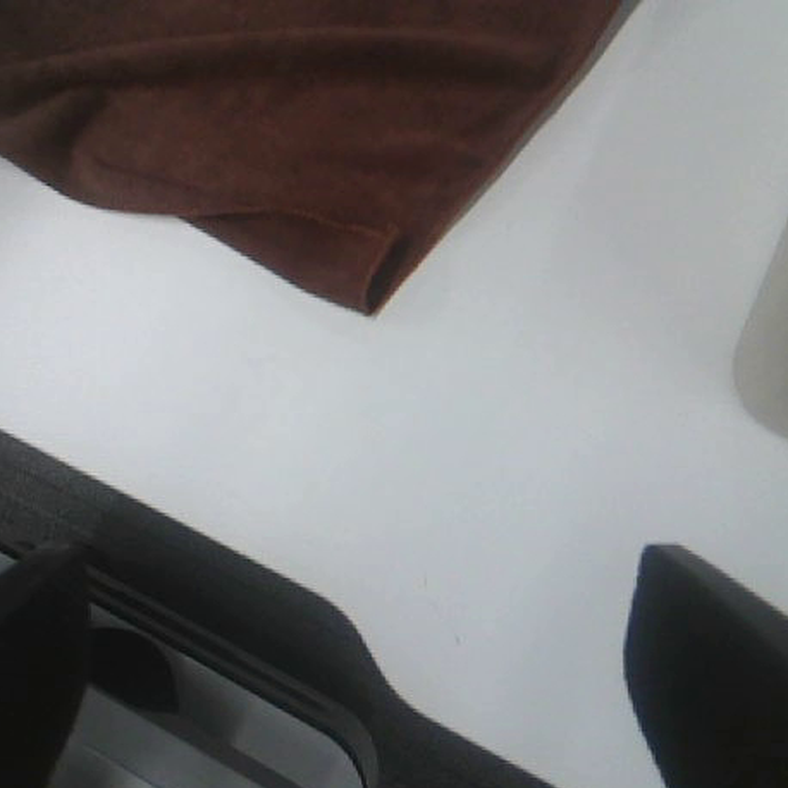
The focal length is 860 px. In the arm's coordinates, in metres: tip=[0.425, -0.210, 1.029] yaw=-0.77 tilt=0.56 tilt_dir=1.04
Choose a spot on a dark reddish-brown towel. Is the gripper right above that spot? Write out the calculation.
Dark reddish-brown towel: at (320, 133)
Going straight down, the gripper lands at: (430, 559)
Offset right in the image ≈ -0.053 m
Offset up in the image ≈ 0.213 m
Image right, in the arm's axes = (cos(yaw), sin(yaw)) = (cos(-0.77), sin(-0.77)) = (0.718, -0.696)
Image up, in the arm's axes = (-sin(yaw), cos(yaw)) = (0.696, 0.718)
Move = offset right × image right + offset up × image up = -0.053 × (0.718, -0.696) + 0.213 × (0.696, 0.718) = (0.110, 0.190) m
Target = tip + move = (0.425, -0.210) + (0.110, 0.190) = (0.535, -0.020) m
Distance to move = √(0.110² + 0.190²) = 0.220 m
Lined up (within 0.02 m)? 0.220 ≥ 0.02, so no
